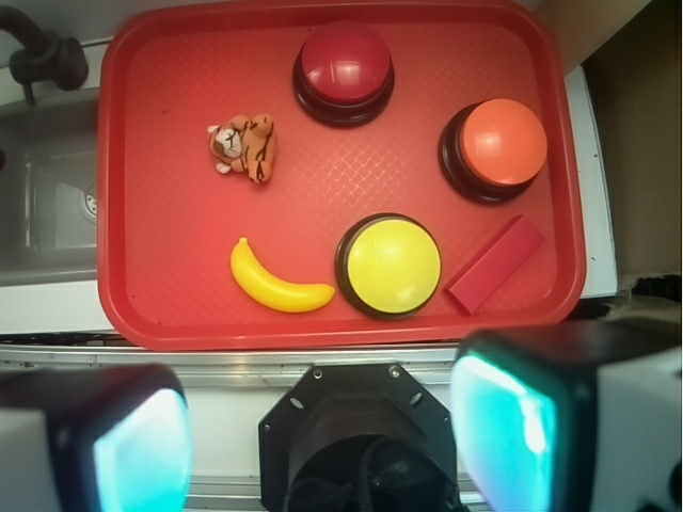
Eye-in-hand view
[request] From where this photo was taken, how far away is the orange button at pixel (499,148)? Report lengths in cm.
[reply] Close to 26.3 cm.
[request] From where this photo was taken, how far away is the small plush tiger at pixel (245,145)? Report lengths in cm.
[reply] Close to 26.9 cm.
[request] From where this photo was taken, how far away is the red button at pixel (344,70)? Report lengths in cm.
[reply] Close to 26.6 cm.
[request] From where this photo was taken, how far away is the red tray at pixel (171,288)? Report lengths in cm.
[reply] Close to 28.9 cm.
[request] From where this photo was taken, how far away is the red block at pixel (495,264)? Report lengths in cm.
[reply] Close to 28.2 cm.
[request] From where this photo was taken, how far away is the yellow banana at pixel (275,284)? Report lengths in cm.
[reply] Close to 27.8 cm.
